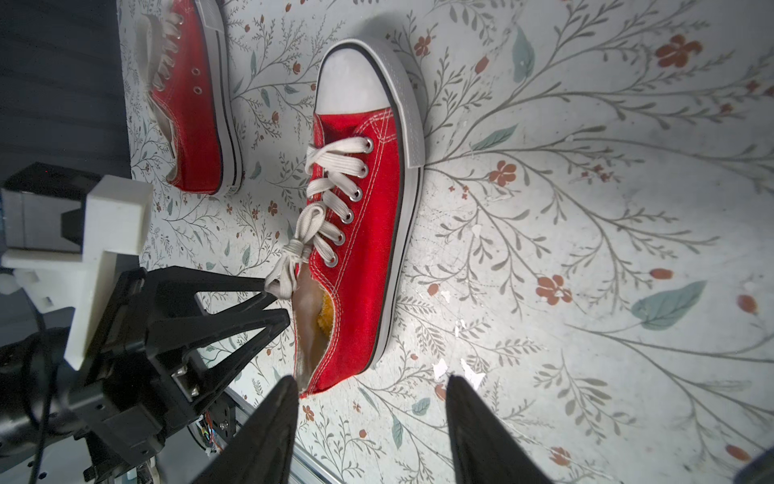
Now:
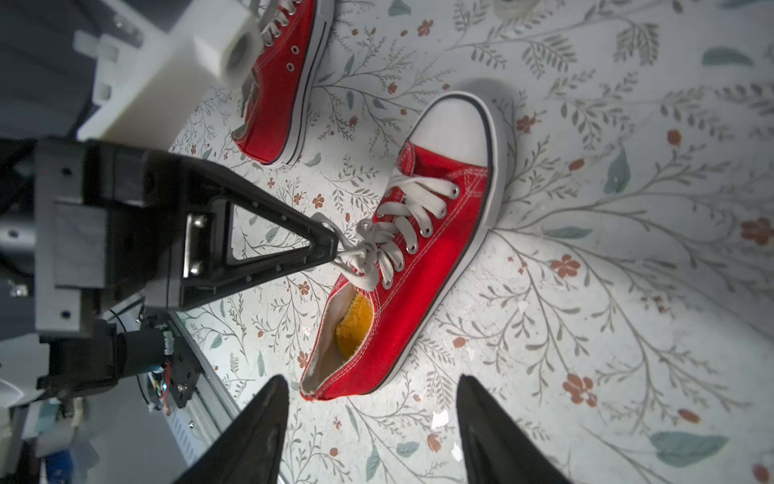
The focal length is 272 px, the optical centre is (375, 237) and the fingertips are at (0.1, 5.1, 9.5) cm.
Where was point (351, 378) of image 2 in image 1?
[339, 362]
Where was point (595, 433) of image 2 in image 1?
[580, 326]
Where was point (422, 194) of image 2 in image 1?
[336, 160]
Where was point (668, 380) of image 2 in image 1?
[632, 246]
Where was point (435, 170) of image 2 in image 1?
[343, 132]
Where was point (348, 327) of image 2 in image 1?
[328, 316]
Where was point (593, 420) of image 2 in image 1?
[573, 314]
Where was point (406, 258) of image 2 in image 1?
[344, 229]
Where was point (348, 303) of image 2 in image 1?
[320, 293]
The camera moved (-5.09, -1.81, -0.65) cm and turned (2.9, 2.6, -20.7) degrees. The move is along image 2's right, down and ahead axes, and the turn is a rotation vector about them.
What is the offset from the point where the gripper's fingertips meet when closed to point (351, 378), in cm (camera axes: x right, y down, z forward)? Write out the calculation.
In image 1: (339, 362)
Lens distortion: small
With the camera's turn undone = (339, 362) rotated by (-2.9, -2.6, 20.7) degrees = (280, 356)
Shift in x = 280 - 351 = -71 px
Pixels from centre = 280 - 375 = -95 px
Depth = (focal length * move right - pixels from centre * move ahead) / shift = (272 * (-5.09) - (-95) * (-0.65)) / (-71) = (-1384.48 - 61.75) / (-71) = -1446.23 / (-71) = 20.4 cm
Right of the camera ≈ -1.7 cm
Down from the camera ≈ 9.9 cm
Offset = (right, down, depth) - fingertips = (-1.7, 9.9, 20.4) - (0.1, 5.1, 9.5) = (-1.8, 4.8, 10.9) cm
Is that point where the fingertips would close? no
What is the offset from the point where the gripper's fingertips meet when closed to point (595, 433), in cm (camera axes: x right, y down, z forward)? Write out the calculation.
In image 1: (580, 326)
Lens distortion: small
With the camera's turn undone = (580, 326) rotated by (-2.9, -2.6, 20.7) degrees = (520, 403)
Shift in x = 520 - 595 = -75 px
Pixels from centre = 520 - 375 = 145 px
Depth = (focal length * move right - pixels from centre * move ahead) / shift = (272 * (-5.09) - 145 * (-0.65)) / (-75) = (-1384.48 - (-94.25)) / (-75) = -1290.23 / (-75) = 17.2 cm
Right of the camera ≈ 14.0 cm
Down from the camera ≈ 11.6 cm
Offset = (right, down, depth) - fingertips = (14.0, 11.6, 17.2) - (0.1, 5.1, 9.5) = (13.9, 6.5, 7.7) cm
Is that point where the fingertips would close? no
